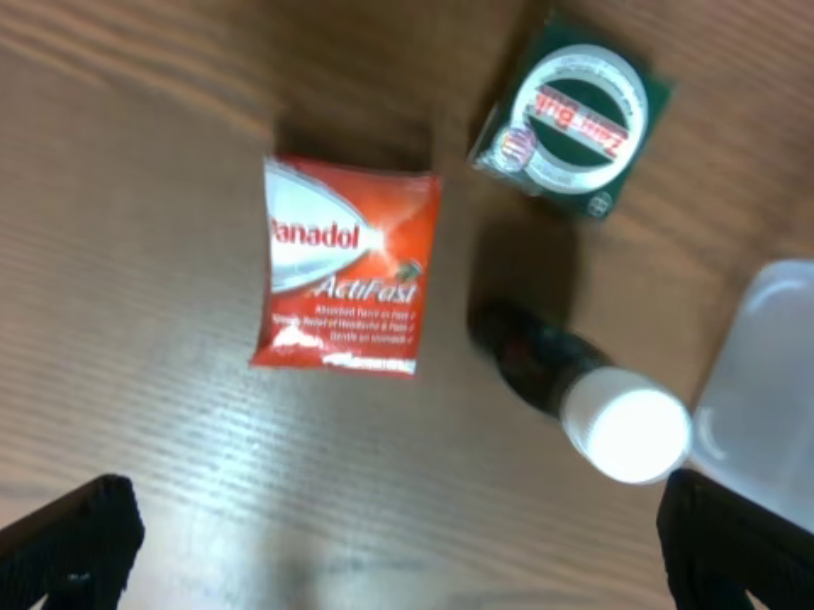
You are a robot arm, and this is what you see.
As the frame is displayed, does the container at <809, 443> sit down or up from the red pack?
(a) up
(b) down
(b) down
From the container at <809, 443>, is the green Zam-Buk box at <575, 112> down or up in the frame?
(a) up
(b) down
(a) up
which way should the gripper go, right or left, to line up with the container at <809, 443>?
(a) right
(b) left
(a) right
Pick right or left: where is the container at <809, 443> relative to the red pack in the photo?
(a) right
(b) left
(a) right
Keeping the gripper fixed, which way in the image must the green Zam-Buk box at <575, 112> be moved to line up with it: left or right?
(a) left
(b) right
(a) left
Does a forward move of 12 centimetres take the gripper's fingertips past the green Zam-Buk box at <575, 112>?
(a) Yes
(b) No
(b) No
